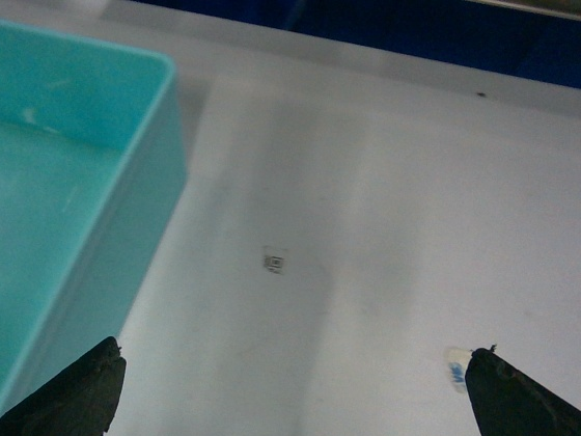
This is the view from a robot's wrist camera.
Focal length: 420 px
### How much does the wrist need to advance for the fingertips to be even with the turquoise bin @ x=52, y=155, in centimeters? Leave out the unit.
25.2

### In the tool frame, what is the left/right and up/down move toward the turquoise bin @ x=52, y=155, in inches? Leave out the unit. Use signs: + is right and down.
[-7.0, 1.0]

